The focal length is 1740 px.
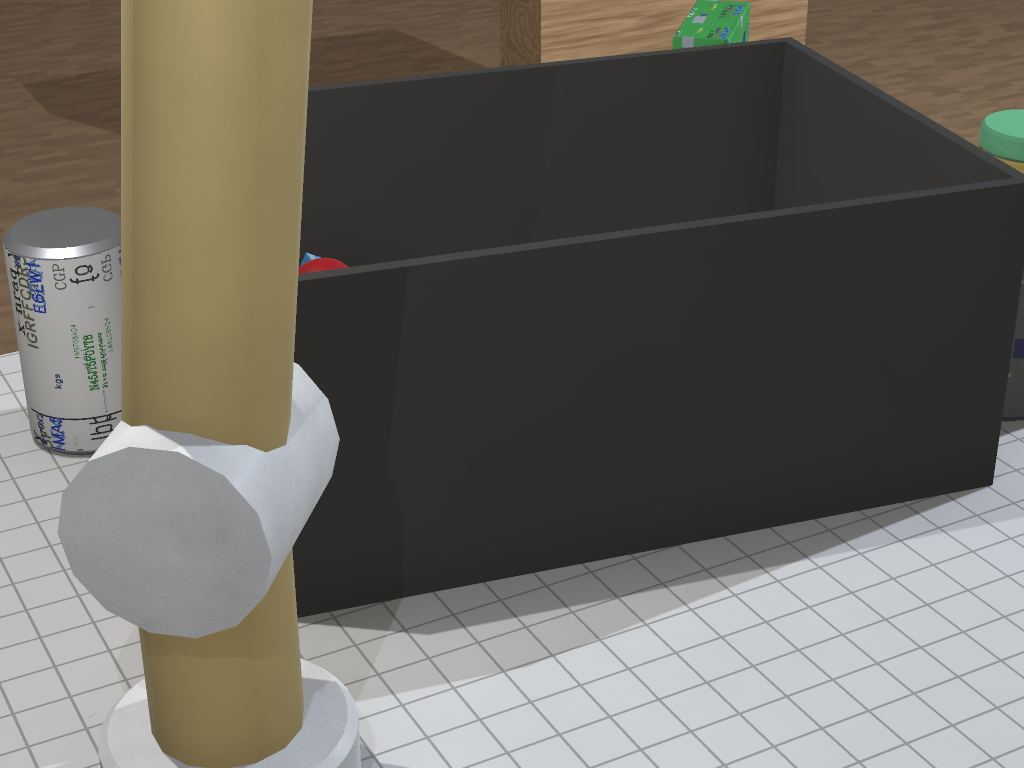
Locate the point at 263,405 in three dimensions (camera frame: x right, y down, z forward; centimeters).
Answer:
(-8.6, 0.7, 59.9)

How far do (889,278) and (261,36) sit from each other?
0.400 metres

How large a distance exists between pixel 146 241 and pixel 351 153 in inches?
17.01

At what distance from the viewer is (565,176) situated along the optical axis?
1.039 meters

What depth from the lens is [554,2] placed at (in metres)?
2.559

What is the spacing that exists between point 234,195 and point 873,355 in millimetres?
401

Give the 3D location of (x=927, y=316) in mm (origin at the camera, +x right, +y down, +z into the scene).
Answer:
(204, -33, 850)

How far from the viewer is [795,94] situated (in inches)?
41.11

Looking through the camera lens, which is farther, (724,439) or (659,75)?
(659,75)

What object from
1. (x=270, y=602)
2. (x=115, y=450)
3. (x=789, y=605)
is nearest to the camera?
(x=115, y=450)

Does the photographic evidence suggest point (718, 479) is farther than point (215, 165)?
Yes

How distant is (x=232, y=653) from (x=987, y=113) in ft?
9.677

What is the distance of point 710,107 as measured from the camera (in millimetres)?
1050

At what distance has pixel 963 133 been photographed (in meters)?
3.235

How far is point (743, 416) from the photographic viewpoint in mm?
841

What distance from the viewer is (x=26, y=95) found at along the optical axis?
3459 mm

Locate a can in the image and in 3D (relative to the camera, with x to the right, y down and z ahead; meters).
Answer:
[68,323], at (-0.231, -0.032, 0.905)

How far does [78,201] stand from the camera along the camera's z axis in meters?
2.945
